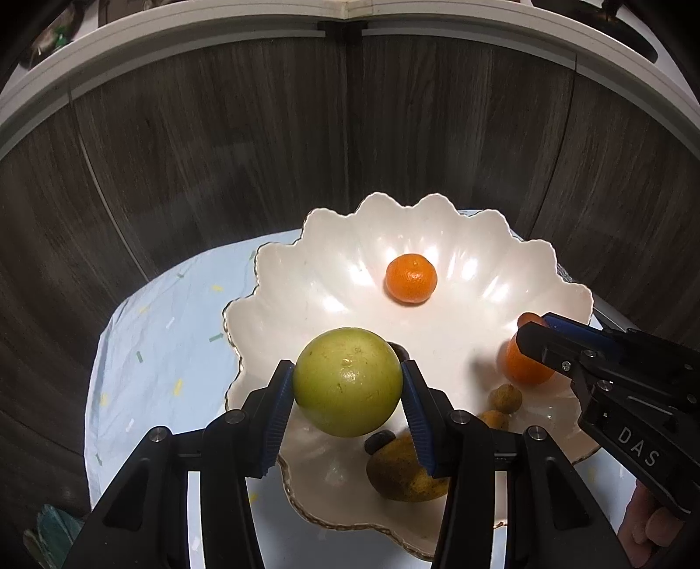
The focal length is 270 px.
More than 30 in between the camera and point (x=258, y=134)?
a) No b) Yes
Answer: a)
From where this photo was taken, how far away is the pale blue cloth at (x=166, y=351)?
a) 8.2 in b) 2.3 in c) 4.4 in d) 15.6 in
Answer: a)
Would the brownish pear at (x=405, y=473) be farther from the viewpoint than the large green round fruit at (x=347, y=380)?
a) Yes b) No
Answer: a)
